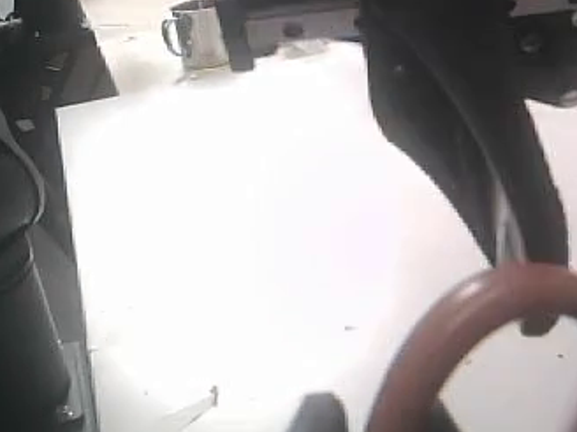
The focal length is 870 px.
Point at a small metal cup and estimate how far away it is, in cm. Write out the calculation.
Position in the image: (192, 30)
Edge pixels: (185, 1), (200, 68)
Span in pixels = √((200 - 185)² + (68 - 1)²) = 69 px
Physical span ≈ 9.9 cm
Distance from the camera = focal length × physical span / span in pixels = 870 × 9.9 / 69 = 124.8 cm
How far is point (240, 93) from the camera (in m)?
1.120
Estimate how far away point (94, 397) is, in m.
0.544
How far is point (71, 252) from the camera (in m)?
0.746
